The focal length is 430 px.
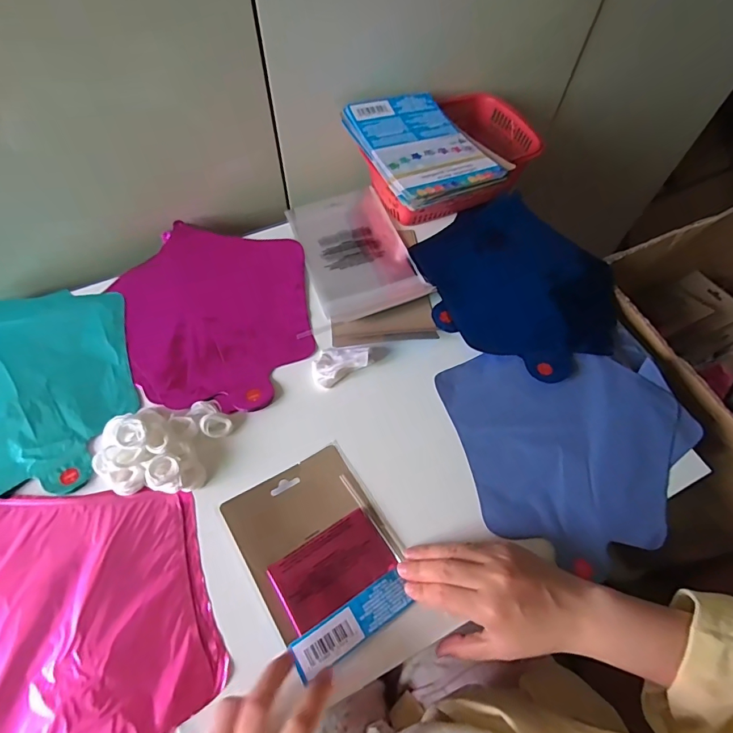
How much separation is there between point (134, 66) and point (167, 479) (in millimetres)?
611

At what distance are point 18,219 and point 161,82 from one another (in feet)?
0.945

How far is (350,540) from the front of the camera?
36.5 centimetres

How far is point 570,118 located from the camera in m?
1.097

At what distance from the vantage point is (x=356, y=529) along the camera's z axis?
0.372 meters

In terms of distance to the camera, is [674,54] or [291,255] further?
[674,54]

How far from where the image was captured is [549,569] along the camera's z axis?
34.0cm

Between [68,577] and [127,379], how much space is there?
0.608ft

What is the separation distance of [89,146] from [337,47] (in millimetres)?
389

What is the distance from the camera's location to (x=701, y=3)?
2.648 ft

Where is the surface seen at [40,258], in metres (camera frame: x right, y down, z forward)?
(-0.446, -0.147, 0.586)

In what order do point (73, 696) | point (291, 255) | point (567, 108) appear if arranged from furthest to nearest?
point (567, 108)
point (291, 255)
point (73, 696)

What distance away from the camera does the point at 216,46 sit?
0.638 meters

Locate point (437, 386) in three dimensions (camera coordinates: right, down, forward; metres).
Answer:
(0.074, 0.020, 0.445)

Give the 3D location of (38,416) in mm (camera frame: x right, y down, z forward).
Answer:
(-325, 50, 425)

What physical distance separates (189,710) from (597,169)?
1365 mm

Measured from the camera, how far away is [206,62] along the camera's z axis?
646 mm

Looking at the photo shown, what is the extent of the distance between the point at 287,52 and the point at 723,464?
0.810m

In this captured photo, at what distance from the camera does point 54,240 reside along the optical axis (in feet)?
1.957

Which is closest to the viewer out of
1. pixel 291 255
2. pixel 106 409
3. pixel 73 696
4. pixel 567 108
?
pixel 73 696

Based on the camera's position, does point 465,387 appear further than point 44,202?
No

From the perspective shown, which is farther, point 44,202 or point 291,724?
point 44,202

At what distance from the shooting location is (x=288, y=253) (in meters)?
0.530
